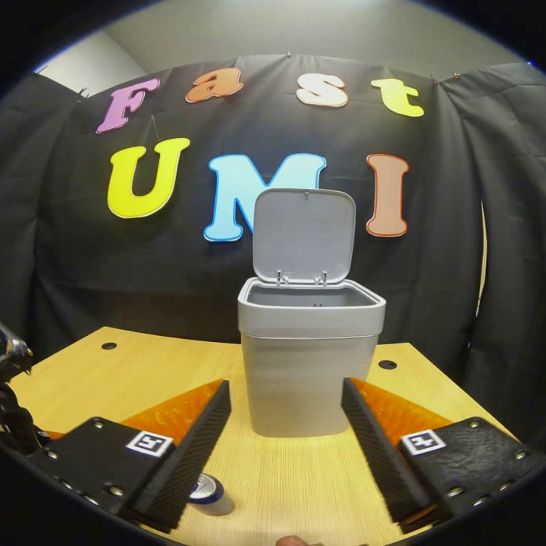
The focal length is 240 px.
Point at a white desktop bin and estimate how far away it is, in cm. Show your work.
Location: (312, 315)
Opposite edges: (238, 312), (384, 312)
Span in pixels = 384 - 238 = 146 px
Actual span ≈ 18.5 cm
Depth = focal length * actual span / span in pixels = 240 * 18.5 / 146 = 30.4 cm
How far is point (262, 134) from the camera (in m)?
0.60
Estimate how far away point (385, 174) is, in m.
0.63
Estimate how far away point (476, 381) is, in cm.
56.6
